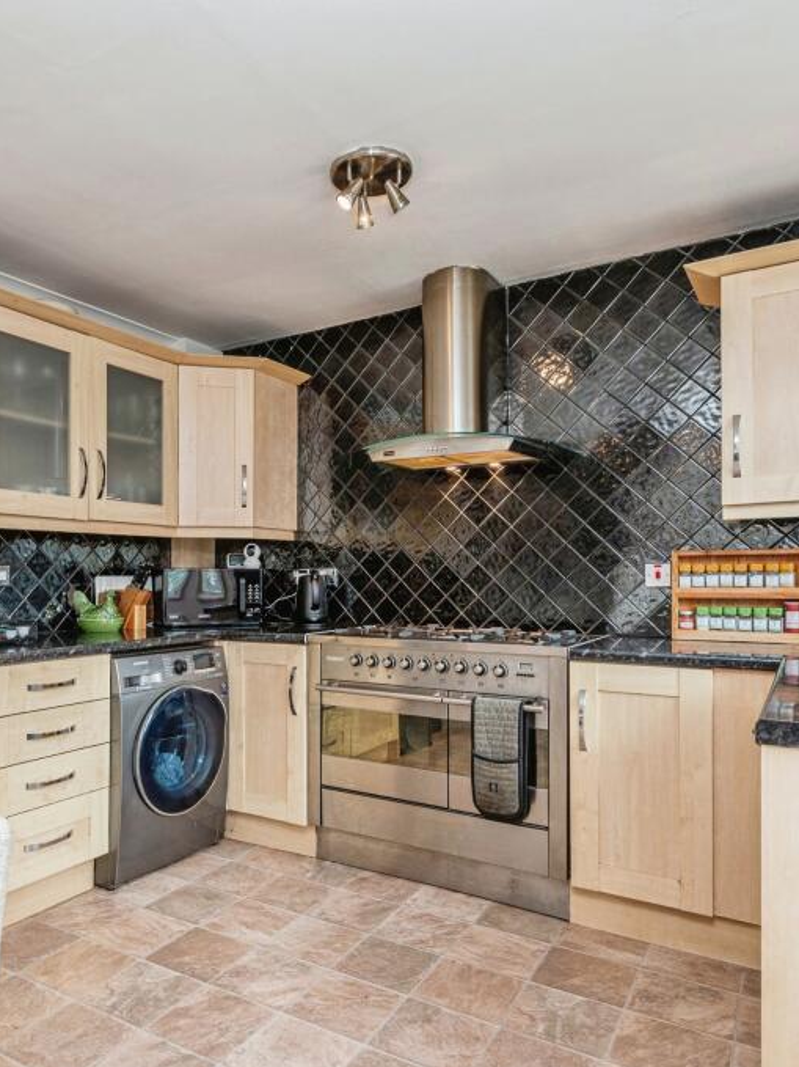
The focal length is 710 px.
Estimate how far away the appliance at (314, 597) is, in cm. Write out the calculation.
Edge pixels: (312, 569), (312, 627)
True span ≈ 26.5 cm
Apparent span = 627 - 569 = 58 px
Depth = focal length * true span / apparent span = 710 * 26.5 / 58 = 324.4 cm
